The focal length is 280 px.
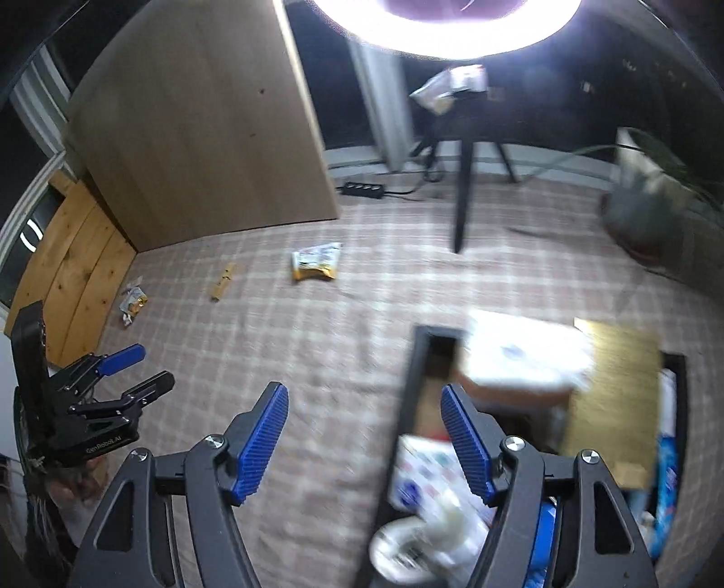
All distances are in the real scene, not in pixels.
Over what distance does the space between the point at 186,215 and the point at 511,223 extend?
53.2cm

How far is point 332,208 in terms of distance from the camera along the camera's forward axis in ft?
1.217

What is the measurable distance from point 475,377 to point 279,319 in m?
0.249

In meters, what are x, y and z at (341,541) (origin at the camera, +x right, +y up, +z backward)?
(-0.021, -0.220, -0.199)

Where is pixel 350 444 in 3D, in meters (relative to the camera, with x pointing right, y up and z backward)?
(-0.012, -0.127, -0.244)

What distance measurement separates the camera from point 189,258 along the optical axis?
1.450 feet

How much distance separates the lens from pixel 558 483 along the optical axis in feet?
0.185

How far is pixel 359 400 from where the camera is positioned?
262 millimetres

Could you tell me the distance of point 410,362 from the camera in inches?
8.74

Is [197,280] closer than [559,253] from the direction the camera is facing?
No

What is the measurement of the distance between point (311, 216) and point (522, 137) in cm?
37.1

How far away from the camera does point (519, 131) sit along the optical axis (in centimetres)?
32.6

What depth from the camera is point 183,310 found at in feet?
1.257

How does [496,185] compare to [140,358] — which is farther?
[496,185]

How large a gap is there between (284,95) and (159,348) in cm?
41.3

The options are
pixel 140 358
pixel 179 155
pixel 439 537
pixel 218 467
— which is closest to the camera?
pixel 218 467

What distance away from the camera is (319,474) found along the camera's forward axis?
0.773ft

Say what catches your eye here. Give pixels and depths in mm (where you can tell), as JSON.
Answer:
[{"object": "wooden clothespin", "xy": [226, 276], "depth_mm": 376}, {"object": "black container", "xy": [414, 362], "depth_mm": 221}, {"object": "yellow snack packet", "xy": [316, 261], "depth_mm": 345}, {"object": "potted plant", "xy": [652, 213]}, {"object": "power strip", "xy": [364, 189], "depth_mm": 387}, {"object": "tripod", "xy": [464, 199], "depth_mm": 281}]
